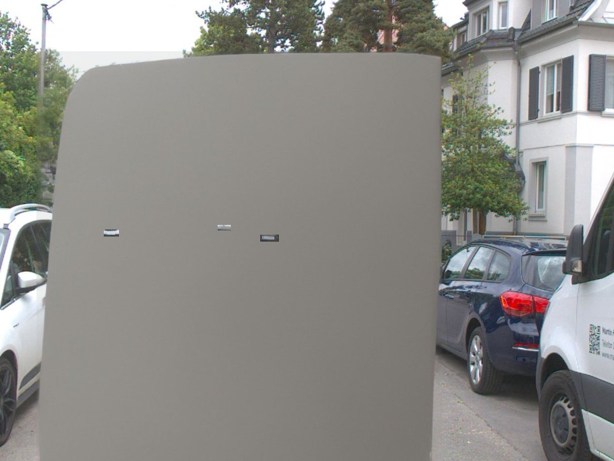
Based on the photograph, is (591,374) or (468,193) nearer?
(591,374)

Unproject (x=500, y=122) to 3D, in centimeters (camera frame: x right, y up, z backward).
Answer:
(653, 346, -2790)

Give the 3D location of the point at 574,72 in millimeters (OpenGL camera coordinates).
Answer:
(8914, 5011, -27631)

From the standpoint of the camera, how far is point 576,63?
27.9 metres

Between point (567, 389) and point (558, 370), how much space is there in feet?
0.84

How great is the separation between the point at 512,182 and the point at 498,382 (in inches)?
819

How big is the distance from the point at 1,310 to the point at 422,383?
4.46 meters

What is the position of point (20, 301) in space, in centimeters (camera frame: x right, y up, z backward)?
(-220, -52, -618)

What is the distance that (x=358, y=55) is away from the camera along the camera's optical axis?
30.9 metres

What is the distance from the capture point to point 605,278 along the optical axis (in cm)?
510

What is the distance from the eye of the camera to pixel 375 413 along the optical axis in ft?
23.1

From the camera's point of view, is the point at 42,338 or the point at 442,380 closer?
the point at 42,338

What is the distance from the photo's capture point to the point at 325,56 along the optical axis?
32491mm

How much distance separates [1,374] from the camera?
5625mm

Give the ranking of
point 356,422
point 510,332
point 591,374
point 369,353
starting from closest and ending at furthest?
point 591,374 → point 356,422 → point 510,332 → point 369,353

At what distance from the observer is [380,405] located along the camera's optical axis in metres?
7.29

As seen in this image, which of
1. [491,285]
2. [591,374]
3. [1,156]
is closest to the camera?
[591,374]

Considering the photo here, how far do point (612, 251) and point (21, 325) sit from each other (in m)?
4.18

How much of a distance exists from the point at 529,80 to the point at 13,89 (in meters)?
45.6

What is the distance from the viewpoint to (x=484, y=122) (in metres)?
32.1

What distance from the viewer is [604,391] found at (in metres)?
4.90

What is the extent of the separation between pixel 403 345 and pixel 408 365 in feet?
4.94

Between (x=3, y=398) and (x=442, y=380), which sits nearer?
(x=3, y=398)
